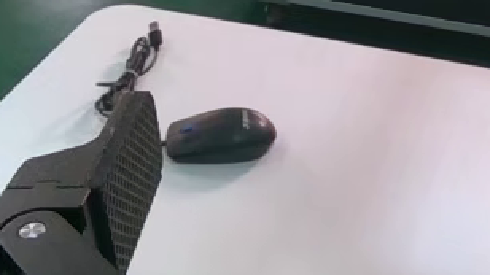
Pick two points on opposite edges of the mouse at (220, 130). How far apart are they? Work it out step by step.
Real size ≈ 4.9 cm
Opposite edges: (220, 110), (220, 162)
Size in the image = 162 - 110 = 52 px
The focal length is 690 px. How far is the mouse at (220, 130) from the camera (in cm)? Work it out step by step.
Distance from the camera = focal length × real size / size in the image = 690 × 4.9 / 52 = 65.0 cm
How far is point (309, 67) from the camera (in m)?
0.784
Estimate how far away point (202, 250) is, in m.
0.563
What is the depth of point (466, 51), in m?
1.942
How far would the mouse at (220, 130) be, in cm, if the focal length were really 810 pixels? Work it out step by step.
Distance from the camera = focal length × real size / size in the image = 810 × 4.9 / 52 = 76.3 cm
